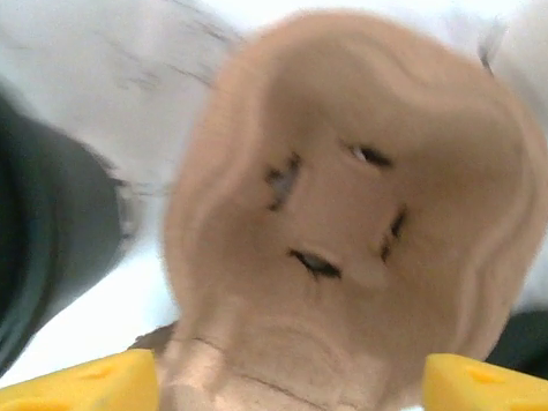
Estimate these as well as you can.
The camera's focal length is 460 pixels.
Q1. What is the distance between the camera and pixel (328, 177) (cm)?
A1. 16.9 cm

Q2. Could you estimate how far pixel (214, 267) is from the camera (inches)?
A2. 5.5 in

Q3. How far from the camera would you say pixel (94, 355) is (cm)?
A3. 21.1 cm

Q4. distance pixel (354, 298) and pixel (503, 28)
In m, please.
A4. 0.122 m

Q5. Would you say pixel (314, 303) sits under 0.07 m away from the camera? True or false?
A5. false

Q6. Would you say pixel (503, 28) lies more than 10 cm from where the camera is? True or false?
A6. true

